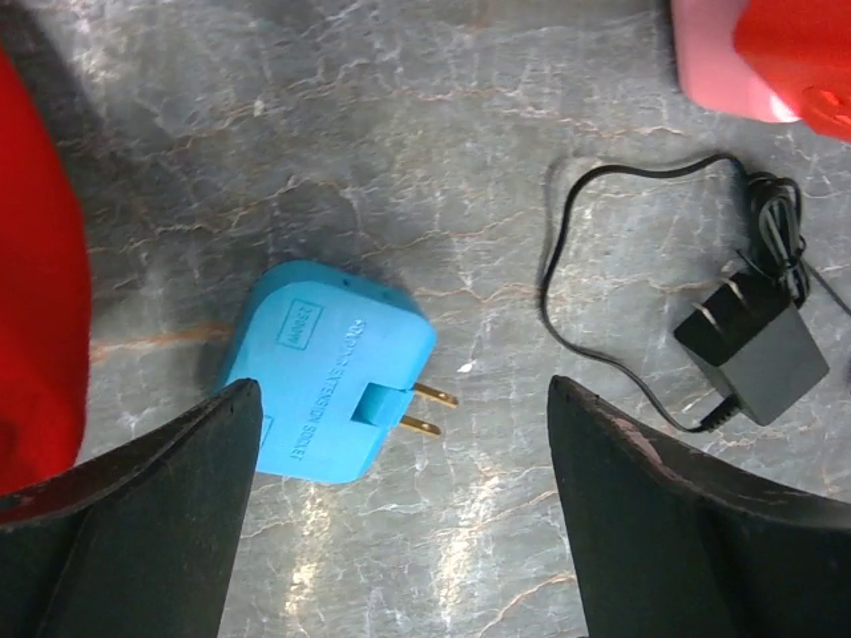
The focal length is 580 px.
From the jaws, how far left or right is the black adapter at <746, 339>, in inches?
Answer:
right: 5 inches
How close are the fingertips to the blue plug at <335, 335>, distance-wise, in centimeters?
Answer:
3 centimeters
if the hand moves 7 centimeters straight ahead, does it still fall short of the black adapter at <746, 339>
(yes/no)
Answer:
no
